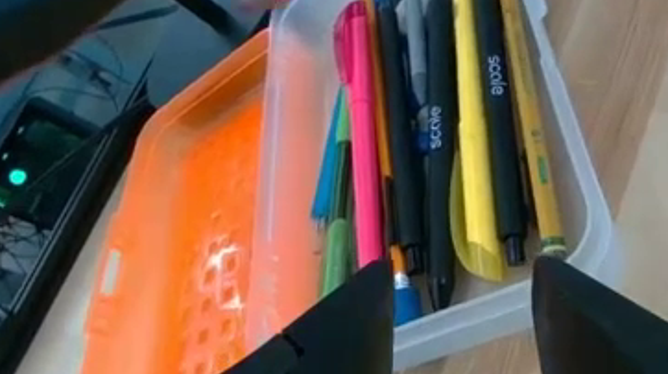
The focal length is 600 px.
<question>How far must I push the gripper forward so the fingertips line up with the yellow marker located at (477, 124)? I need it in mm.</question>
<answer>It's 120 mm.</answer>
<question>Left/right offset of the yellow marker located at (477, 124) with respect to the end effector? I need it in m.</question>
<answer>It comes to 0.014 m right.</answer>
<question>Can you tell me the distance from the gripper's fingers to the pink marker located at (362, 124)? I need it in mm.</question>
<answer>It's 151 mm.</answer>
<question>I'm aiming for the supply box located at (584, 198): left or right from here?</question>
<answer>I'm going with right.</answer>
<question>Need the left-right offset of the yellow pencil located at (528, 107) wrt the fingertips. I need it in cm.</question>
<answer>I'd say 3.1 cm right.</answer>
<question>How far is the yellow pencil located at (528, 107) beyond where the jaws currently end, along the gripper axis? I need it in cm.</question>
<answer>Something like 11.5 cm.</answer>
